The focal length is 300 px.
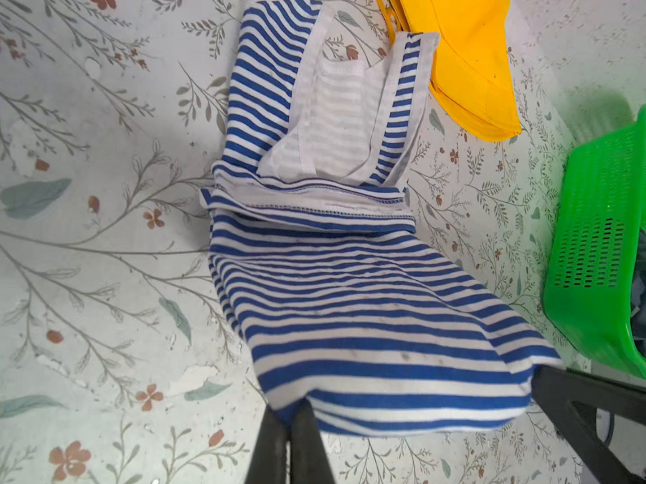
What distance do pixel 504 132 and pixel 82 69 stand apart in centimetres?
45.7

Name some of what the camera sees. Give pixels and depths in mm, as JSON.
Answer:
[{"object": "yellow cloth hat", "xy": [468, 49], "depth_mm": 366}]

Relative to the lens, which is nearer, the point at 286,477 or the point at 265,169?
the point at 286,477

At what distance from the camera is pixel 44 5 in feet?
0.50

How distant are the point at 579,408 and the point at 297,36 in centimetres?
28.2

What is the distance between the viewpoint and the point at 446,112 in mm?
370

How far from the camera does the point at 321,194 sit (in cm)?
23.8

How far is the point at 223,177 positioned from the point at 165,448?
6.58 inches

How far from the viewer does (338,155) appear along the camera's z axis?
0.882 ft

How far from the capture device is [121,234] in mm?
170

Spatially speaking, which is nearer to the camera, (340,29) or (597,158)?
(340,29)

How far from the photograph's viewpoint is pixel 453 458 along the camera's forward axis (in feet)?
1.15

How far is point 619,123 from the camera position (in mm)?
611

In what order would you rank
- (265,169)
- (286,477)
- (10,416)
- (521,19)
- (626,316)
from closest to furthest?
(286,477), (10,416), (265,169), (626,316), (521,19)

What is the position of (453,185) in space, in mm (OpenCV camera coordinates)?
(150, -62, 372)

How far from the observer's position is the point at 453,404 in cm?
11.9

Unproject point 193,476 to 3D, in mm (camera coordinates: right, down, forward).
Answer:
(-85, 144, 188)

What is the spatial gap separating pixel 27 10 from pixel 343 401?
24.0cm
